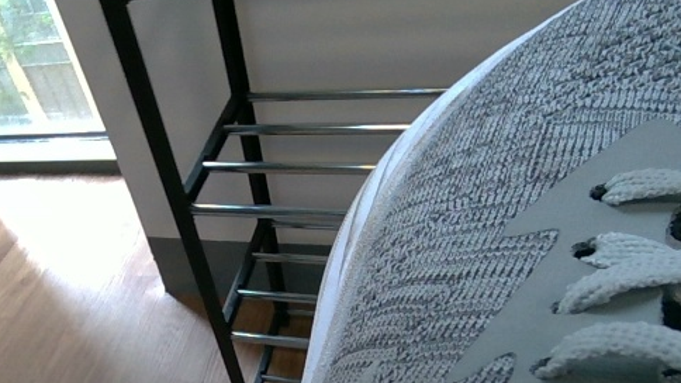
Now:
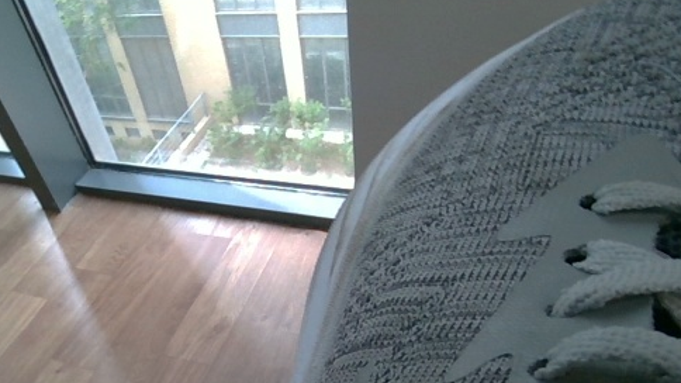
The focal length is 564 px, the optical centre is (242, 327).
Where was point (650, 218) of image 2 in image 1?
moved
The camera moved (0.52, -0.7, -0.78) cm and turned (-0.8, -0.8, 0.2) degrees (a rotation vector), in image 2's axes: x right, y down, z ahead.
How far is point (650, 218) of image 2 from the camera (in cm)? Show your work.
Match in image 1: it moved, so can't triangulate
Depth: about 8.4 cm
